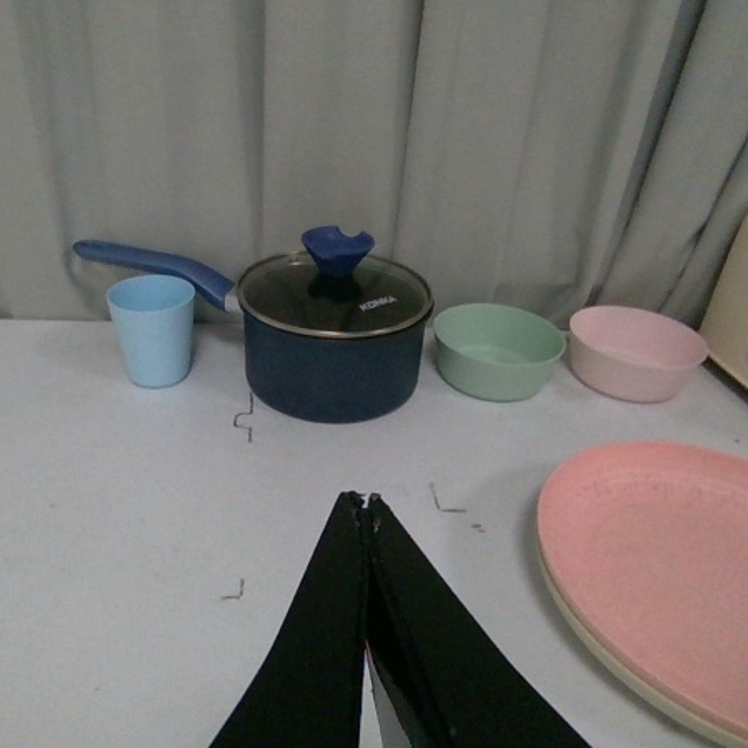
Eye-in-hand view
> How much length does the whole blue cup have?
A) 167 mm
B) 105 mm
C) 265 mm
B) 105 mm
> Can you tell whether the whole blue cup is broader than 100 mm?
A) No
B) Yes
A) No
